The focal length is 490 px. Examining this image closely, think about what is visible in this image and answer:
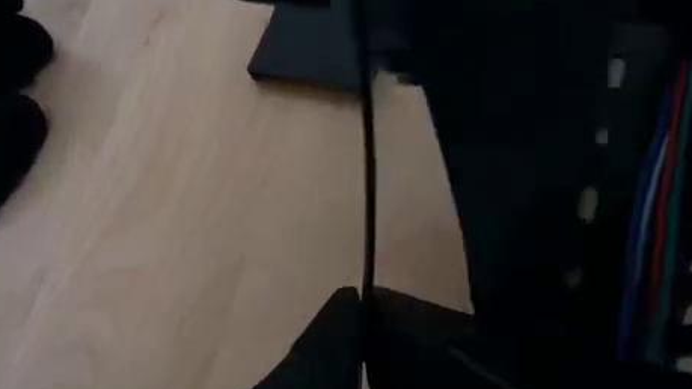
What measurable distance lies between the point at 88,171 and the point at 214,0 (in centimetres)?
9.9

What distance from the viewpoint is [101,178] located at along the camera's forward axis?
20.8cm

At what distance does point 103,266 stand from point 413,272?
124mm

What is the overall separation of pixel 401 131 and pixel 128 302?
0.123 meters

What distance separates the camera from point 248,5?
227mm

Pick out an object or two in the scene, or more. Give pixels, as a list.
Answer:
- thin black strand (370, 177)

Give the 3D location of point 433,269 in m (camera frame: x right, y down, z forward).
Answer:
(0.029, 0.025, 0.162)

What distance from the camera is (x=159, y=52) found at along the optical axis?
0.228 metres

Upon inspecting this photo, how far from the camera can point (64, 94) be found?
232 millimetres

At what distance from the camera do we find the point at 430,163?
178 millimetres

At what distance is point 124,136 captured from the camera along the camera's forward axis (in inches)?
8.41

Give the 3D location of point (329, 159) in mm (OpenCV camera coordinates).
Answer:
(-7, -13, 188)

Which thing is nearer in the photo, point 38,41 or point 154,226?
point 154,226

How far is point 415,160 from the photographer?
18.0 centimetres

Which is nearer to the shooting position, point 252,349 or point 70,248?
point 252,349

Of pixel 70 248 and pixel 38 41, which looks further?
pixel 38 41

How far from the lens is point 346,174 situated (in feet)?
0.602

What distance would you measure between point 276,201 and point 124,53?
0.117 meters
